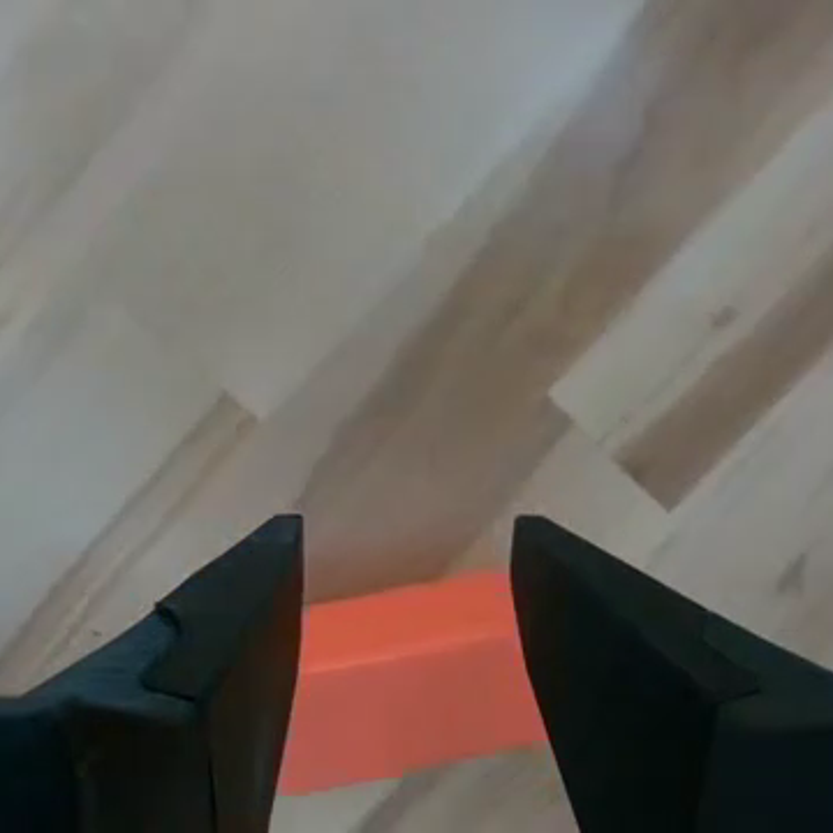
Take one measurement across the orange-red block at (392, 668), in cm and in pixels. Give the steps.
Actual size ≈ 3.9 cm
Edges: (376, 594), (414, 768)
Apparent size = √((414 - 376)² + (768 - 594)²) = 178 px
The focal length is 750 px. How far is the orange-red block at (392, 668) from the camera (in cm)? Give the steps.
Distance = focal length × actual size / apparent size = 750 × 3.9 / 178 = 16.4 cm
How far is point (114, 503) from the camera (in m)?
0.17
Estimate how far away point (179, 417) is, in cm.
17.0
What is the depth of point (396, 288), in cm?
16.7
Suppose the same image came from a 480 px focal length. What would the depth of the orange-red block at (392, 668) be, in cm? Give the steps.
Distance = focal length × actual size / apparent size = 480 × 3.9 / 178 = 10.5 cm
